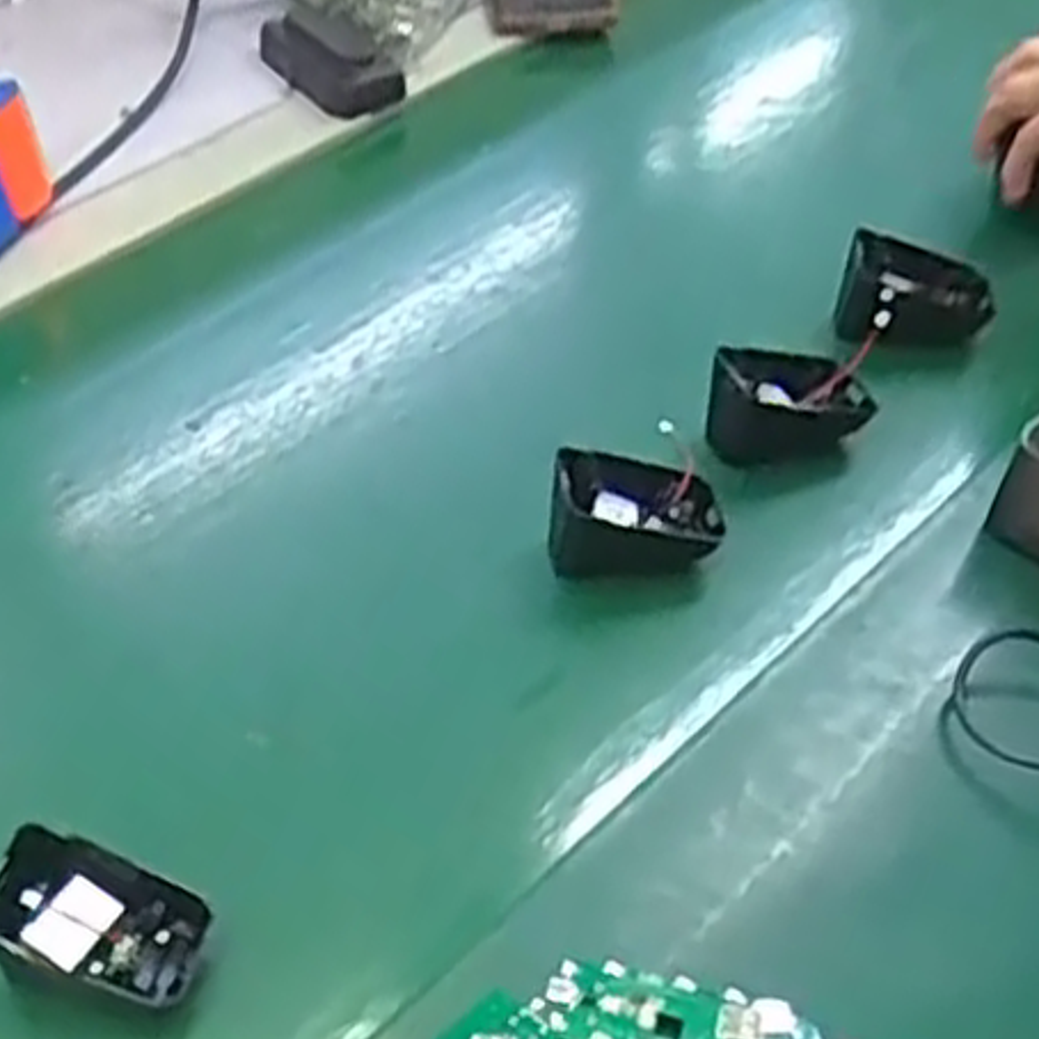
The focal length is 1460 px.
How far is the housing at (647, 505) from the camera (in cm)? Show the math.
Endpoints: (547, 526), (726, 527)
Physical span ≈ 7.2 cm
Apparent span = √((726 − 547)² + (527 − 526)²) = 179 px
Depth = focal length × physical span ÷ apparent span = 1460 × 7.2 ÷ 179 = 58.7 cm
